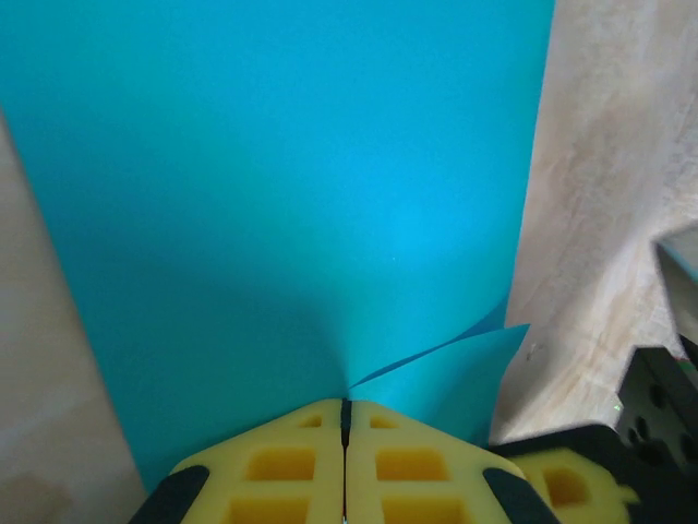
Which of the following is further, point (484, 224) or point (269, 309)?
point (484, 224)

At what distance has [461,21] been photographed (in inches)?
3.16

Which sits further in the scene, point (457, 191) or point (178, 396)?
point (457, 191)

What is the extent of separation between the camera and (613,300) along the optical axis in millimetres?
204

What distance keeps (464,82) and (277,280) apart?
5.5cm

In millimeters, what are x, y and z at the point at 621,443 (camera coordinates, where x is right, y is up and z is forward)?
(75, -48, 115)

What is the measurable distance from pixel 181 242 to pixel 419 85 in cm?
5.1

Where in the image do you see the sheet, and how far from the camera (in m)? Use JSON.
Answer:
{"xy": [296, 197], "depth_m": 0.070}

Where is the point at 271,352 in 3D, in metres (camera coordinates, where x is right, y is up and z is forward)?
(-0.013, -0.015, 0.077)

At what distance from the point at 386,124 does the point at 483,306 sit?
0.066 meters

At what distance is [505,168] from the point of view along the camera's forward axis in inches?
4.22

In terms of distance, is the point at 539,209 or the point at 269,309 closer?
the point at 269,309

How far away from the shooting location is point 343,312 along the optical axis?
0.085 m

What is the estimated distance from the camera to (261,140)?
0.207 feet

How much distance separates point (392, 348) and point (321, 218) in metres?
0.040

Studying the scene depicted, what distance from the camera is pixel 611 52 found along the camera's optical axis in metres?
0.125

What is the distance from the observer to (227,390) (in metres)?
0.073

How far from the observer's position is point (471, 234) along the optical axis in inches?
4.19
